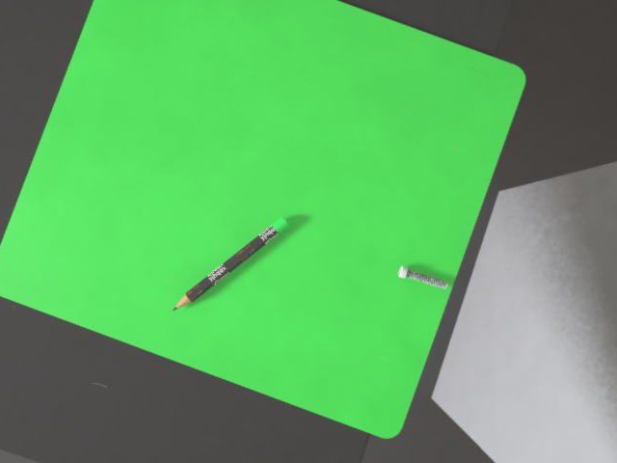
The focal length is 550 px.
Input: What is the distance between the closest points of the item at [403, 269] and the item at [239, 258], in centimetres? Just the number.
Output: 9.6
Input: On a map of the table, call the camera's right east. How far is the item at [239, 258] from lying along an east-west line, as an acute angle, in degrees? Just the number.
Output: 38
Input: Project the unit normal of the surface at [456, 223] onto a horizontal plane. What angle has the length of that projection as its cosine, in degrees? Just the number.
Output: 90
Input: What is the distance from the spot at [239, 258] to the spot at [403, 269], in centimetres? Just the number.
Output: 13.0
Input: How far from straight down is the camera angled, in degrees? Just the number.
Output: 3
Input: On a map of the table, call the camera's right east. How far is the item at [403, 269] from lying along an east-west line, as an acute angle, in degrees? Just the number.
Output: 17
